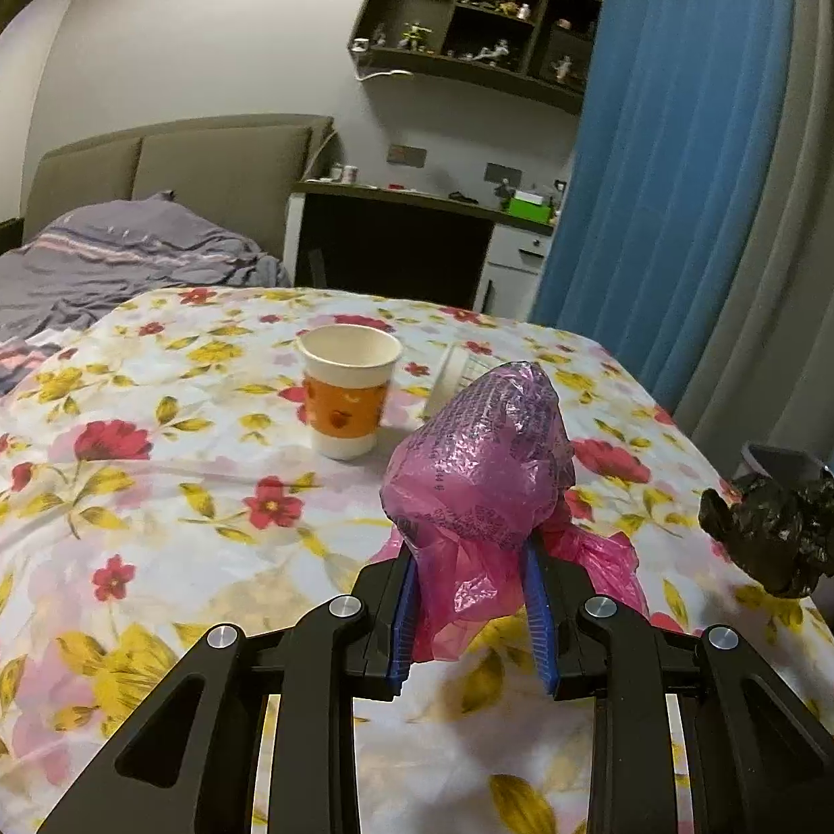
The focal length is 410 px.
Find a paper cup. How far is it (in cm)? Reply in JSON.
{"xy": [341, 418], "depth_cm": 26.2}
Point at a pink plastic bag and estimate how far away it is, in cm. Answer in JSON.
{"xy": [487, 470], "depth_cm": 9.0}
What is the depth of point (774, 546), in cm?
15.7
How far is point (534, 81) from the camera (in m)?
1.215
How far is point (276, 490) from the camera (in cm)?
24.1
